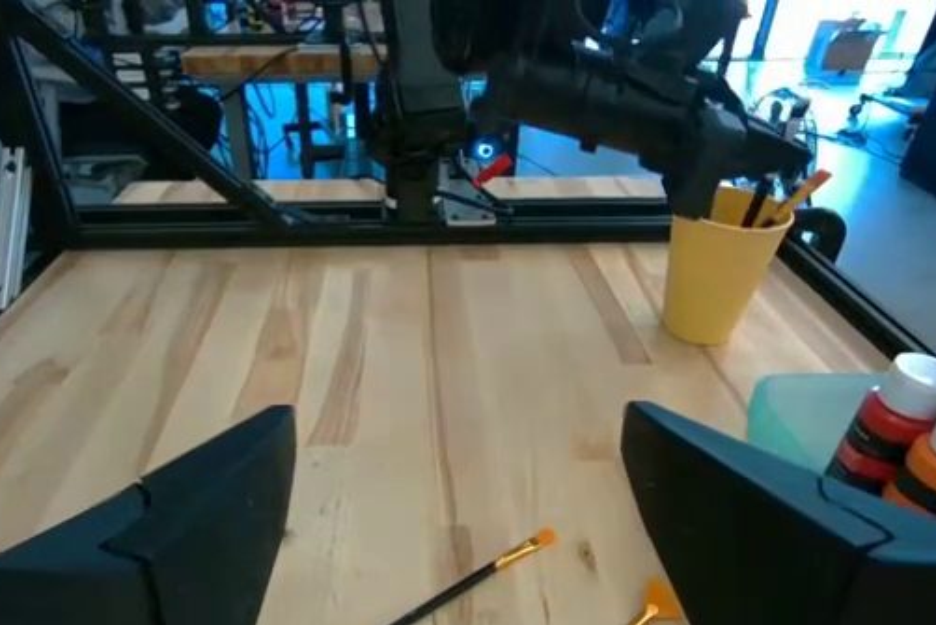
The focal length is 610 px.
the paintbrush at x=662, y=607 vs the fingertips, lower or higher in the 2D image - Lower.
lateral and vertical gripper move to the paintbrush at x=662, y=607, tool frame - Right 11.2 cm and down 17.8 cm.
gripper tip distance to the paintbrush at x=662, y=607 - 25.0 cm.
